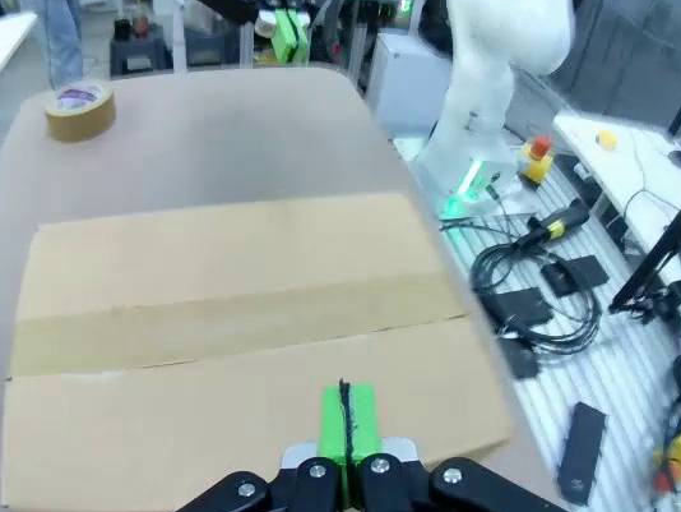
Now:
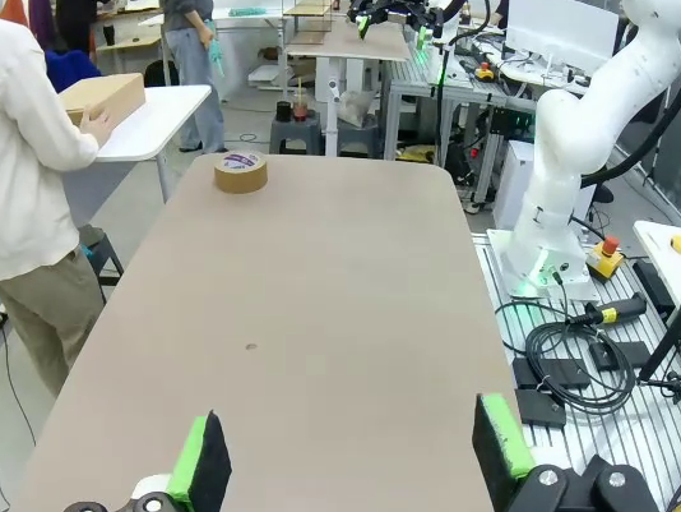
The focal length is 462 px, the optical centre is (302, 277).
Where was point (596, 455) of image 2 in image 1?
[580, 402]
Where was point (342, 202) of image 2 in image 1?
[221, 131]
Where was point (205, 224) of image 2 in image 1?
[43, 195]
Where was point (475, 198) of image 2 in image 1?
hidden
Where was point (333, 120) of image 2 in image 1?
[180, 31]
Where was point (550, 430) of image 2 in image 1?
[525, 382]
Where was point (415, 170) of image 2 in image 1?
[301, 78]
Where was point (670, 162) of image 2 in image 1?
hidden
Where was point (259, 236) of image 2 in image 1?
[118, 200]
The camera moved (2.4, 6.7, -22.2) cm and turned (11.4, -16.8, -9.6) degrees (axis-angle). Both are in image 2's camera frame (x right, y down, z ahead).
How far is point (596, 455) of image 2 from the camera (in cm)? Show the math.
Same point in image 1: (580, 402)
Lens distortion: too large to triangulate
Depth ≈ 60.5 cm
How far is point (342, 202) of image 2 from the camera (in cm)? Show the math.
Same point in image 1: (221, 131)
Lens distortion: too large to triangulate
Depth ≈ 89.8 cm
